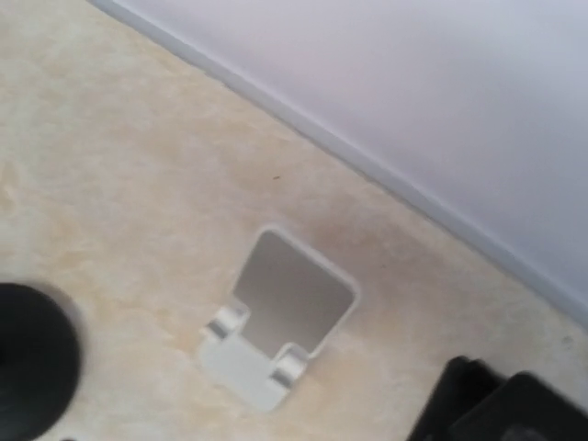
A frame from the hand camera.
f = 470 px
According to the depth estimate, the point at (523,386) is 219 millimeters from the camera.
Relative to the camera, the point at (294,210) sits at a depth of 383 millimeters.
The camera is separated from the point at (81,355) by 296 millimeters.
